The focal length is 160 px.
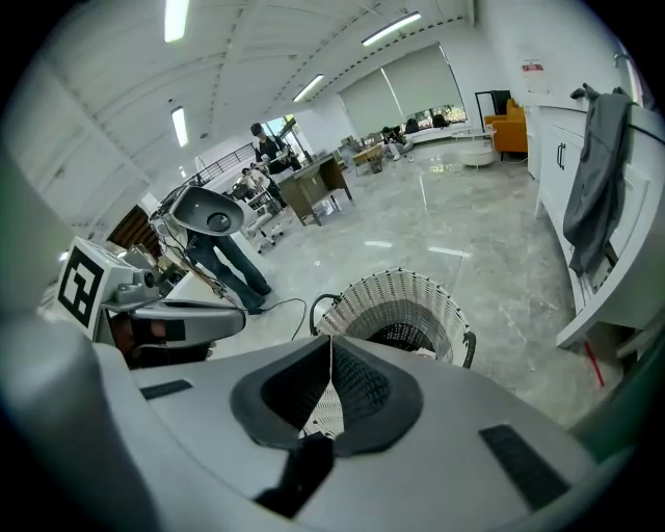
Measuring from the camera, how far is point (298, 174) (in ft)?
5.619

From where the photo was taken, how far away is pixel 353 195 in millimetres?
2411

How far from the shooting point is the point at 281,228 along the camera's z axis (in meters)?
2.946

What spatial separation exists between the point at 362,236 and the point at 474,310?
1.045 meters

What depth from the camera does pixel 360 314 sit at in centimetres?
53.3

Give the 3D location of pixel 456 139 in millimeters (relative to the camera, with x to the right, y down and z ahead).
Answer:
(2980, -2949, 2625)

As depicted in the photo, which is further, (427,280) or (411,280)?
(411,280)

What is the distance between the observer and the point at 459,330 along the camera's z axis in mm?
275

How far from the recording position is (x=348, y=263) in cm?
122.7

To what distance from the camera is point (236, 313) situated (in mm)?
130

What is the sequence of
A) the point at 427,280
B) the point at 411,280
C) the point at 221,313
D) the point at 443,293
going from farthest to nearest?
the point at 411,280 > the point at 427,280 > the point at 443,293 > the point at 221,313

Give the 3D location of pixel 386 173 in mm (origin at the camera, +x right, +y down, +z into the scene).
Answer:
(992, -1670, 2648)

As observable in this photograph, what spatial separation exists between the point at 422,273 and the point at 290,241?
70.68 inches

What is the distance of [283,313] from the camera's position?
115.6 centimetres

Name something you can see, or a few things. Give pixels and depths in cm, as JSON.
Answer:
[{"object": "basket", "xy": [400, 301], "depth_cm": 51.9}]

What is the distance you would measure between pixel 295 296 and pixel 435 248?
1083 millimetres

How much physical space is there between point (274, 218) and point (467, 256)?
4.077m

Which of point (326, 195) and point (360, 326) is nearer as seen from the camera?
point (360, 326)
